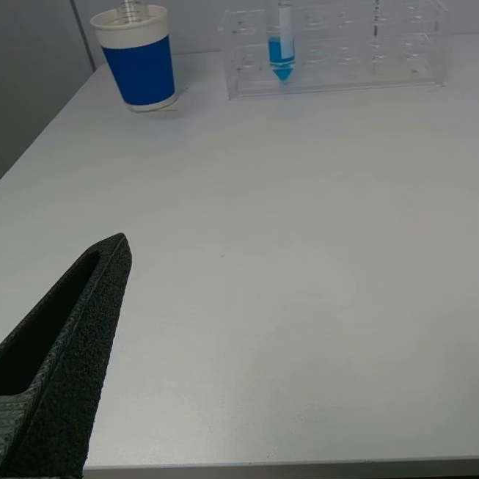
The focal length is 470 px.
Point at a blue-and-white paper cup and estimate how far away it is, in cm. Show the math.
Pixel: (134, 41)
Edges: (108, 62), (170, 55)
Size in the image = sqrt((170 - 108)^2 + (62 - 55)^2) = 62 px
True size ≈ 6.4 cm
Distance = focal length * true size / size in the image = 470 * 6.4 / 62 = 48.5 cm
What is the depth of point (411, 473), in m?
0.217
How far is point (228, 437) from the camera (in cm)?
22.7
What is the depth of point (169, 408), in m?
0.241
